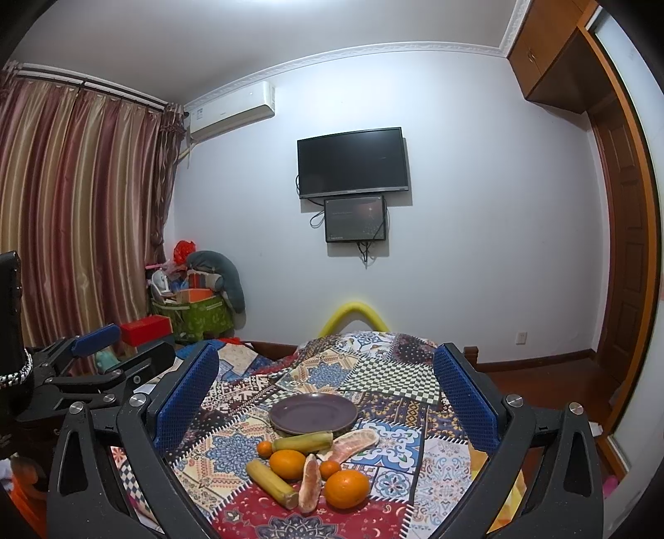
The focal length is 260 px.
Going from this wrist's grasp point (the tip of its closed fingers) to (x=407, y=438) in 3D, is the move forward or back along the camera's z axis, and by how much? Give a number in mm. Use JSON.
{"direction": "forward", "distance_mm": 273}

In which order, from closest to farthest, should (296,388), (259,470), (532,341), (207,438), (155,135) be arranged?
(259,470) → (207,438) → (296,388) → (532,341) → (155,135)

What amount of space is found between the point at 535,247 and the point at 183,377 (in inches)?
75.66

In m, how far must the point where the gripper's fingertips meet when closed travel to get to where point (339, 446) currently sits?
0.374

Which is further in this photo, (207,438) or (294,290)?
(294,290)

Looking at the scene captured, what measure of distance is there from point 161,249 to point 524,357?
121.90 inches

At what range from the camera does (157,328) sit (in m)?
1.104

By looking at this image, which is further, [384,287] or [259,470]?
[384,287]

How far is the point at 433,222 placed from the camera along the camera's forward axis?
4.899ft

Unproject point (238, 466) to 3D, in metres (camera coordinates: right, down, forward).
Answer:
(-0.148, 0.327, 0.331)

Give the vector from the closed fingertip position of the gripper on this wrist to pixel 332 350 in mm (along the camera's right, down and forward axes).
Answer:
(23, 209, 681)

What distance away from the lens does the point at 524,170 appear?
4.066ft

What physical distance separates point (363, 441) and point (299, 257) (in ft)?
4.823

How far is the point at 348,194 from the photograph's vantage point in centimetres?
157.9

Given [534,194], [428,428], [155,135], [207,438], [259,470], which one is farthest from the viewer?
[155,135]

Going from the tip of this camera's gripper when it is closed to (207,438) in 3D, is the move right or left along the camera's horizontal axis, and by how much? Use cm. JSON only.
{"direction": "left", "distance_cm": 22.7}

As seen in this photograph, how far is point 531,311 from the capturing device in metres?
1.355

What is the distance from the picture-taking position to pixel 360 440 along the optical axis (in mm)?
395

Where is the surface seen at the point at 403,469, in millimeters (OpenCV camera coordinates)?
(130, 323, 321)

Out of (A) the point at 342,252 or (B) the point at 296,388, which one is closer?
(B) the point at 296,388

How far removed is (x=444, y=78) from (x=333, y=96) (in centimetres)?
84.7

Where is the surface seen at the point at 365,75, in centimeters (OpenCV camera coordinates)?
(29.8, -147.1, 145.0)

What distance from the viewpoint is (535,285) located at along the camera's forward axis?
1323 millimetres

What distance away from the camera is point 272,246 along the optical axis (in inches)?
71.93

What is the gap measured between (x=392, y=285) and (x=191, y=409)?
1.620m

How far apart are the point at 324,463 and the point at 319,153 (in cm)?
166.3

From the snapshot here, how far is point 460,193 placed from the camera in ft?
4.636
